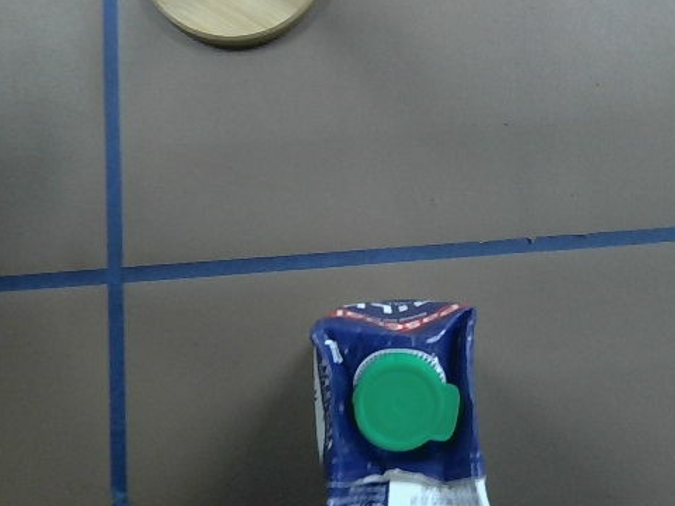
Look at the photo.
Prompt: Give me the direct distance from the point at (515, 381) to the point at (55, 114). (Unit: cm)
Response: That's roughly 34.5 cm.

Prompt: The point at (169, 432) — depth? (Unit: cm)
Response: Estimated at 41.3 cm.

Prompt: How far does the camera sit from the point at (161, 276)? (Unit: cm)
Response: I'd say 42.4 cm.

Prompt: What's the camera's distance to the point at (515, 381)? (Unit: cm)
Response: About 41.1 cm from the camera.

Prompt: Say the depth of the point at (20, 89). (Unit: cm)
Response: Looks like 43.9 cm.

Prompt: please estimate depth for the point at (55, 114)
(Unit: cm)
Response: Depth: 43.7 cm.

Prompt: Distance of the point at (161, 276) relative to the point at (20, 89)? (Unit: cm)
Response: Straight line: 15.8 cm.

